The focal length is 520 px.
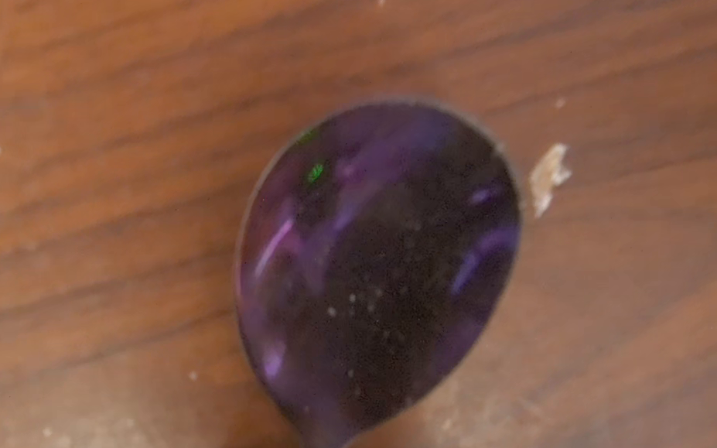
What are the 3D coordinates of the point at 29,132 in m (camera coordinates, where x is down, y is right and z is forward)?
(-0.014, -0.052, 0.074)

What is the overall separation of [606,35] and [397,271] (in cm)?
4.6

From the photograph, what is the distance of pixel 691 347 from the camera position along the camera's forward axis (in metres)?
0.10

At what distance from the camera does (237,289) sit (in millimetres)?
81

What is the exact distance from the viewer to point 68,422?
0.08 meters

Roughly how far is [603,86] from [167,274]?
74mm

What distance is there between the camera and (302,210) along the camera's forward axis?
0.08m

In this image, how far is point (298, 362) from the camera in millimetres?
82

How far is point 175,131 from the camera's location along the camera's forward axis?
0.08m

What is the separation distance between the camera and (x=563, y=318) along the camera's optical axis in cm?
9.6

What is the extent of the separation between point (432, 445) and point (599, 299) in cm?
3.7

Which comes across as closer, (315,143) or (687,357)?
(315,143)

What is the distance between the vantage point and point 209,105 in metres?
0.08

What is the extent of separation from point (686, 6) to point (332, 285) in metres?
0.07

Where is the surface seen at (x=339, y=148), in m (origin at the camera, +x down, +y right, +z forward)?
(-0.010, -0.003, 0.079)

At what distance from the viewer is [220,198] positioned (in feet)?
0.27

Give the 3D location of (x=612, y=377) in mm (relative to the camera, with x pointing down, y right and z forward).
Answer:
(25, 42, 100)

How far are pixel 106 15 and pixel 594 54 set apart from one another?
74mm

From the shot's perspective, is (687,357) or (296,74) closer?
(296,74)

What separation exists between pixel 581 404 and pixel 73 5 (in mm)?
104
